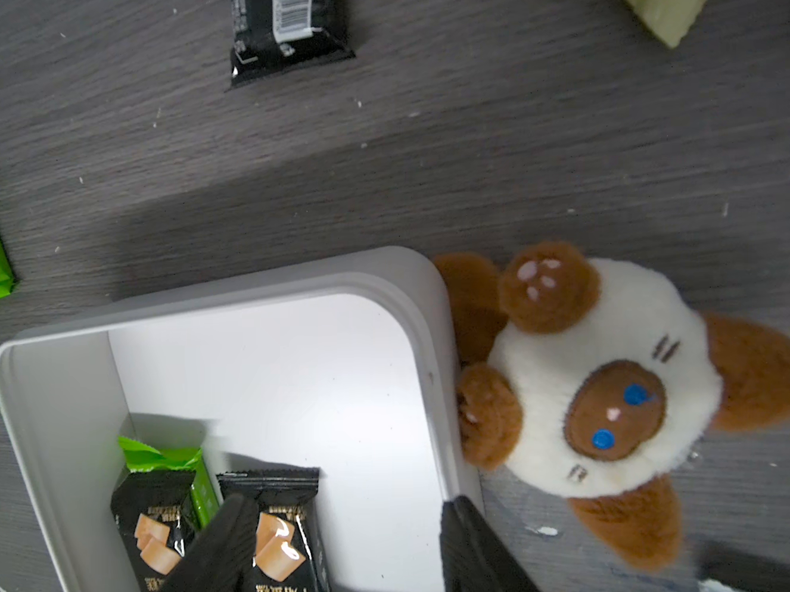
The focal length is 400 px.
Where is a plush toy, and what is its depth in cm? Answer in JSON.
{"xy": [603, 374], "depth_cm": 11.3}
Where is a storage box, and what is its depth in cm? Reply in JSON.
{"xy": [298, 364], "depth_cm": 18.5}
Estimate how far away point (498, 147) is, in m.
0.143
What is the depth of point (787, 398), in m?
0.101
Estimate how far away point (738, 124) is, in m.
0.120
